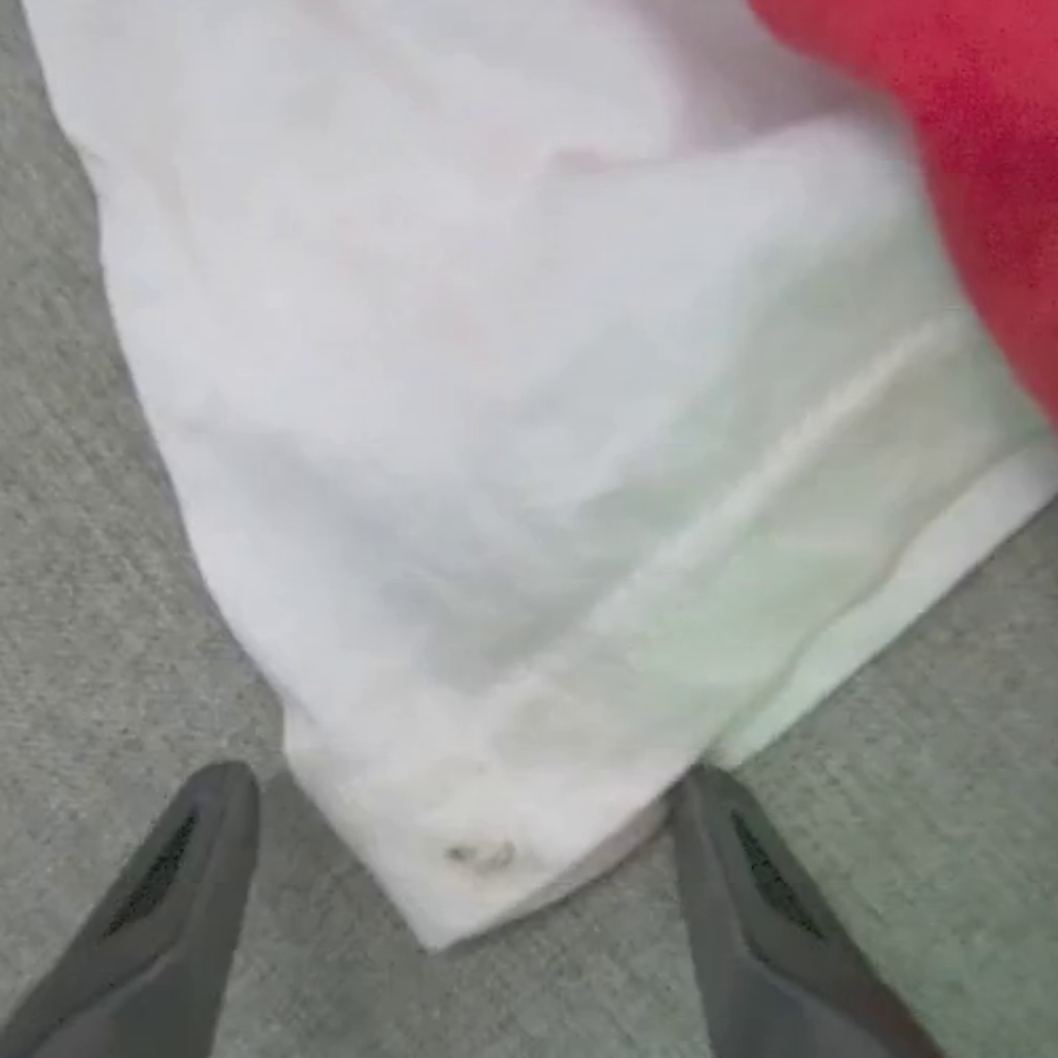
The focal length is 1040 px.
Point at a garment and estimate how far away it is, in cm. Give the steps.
Pixel: (598, 423)
Endpoints: (162, 458), (875, 99)
Span in the image = sqrt((875 - 162)^2 + (458 - 99)^2) = 798 px
Physical span: about 8.3 cm
Depth = focal length * physical span / span in the image = 1040 * 8.3 / 798 = 10.8 cm
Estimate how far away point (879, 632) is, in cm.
11.1
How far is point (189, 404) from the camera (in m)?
0.115
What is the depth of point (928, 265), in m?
0.103
